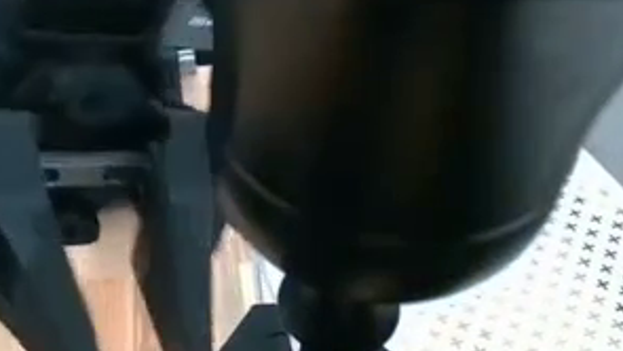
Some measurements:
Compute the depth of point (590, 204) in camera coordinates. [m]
0.415 metres

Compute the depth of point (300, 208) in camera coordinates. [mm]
64 millimetres

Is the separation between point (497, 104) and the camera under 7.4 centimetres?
Yes

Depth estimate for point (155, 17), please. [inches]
7.4 inches

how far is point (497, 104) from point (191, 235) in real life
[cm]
11.9 centimetres

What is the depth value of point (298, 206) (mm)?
64 millimetres

